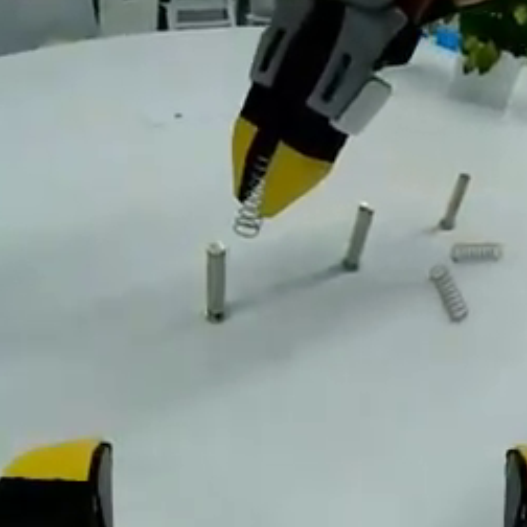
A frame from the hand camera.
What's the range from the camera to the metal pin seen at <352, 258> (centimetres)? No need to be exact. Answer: 35
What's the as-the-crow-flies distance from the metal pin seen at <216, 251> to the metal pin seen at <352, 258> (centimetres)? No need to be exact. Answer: 13
